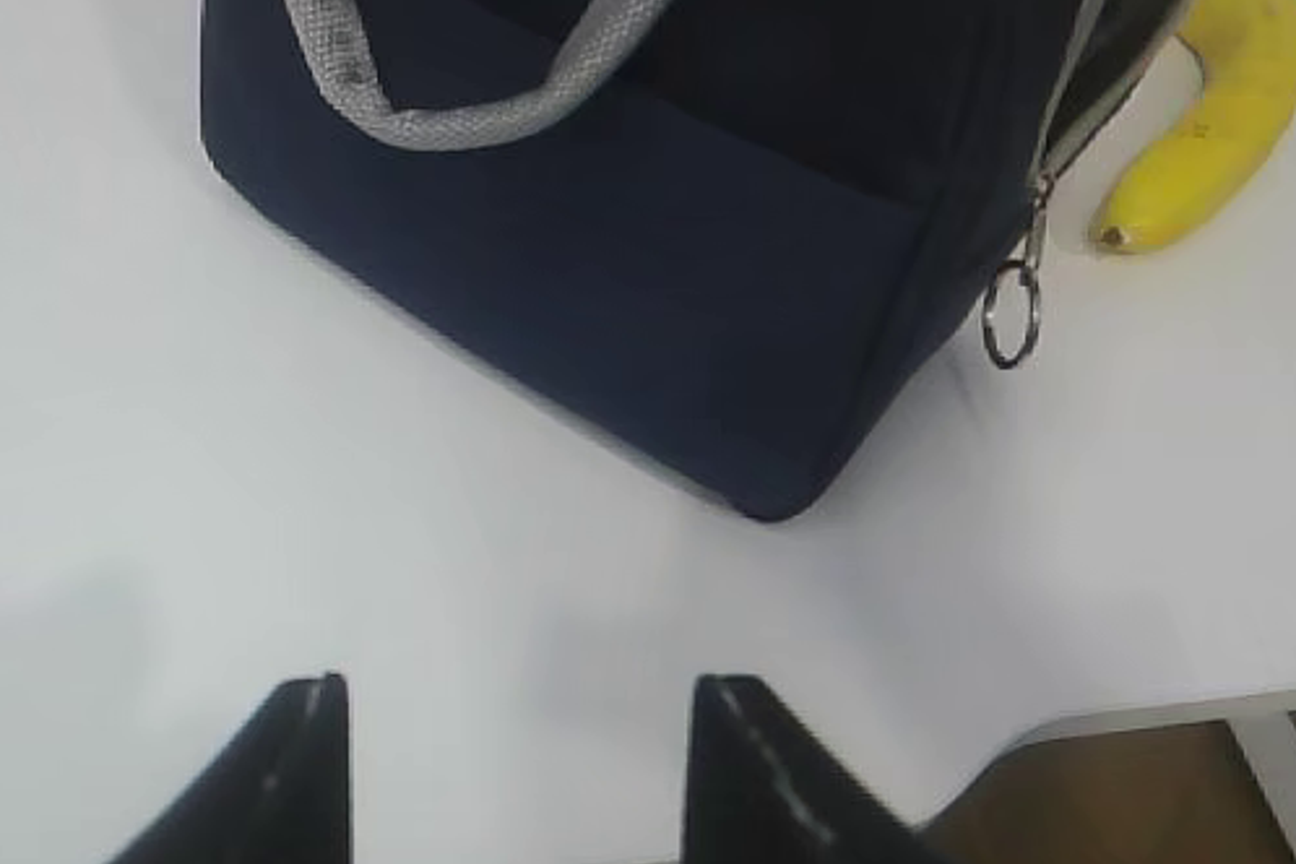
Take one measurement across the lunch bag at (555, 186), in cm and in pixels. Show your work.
True size ≈ 22.6 cm
Edges: (230, 186), (1052, 186)
Apparent size = 1052 − 230 = 822 px
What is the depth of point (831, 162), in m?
0.261
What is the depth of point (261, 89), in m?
0.343
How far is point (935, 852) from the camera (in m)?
0.093
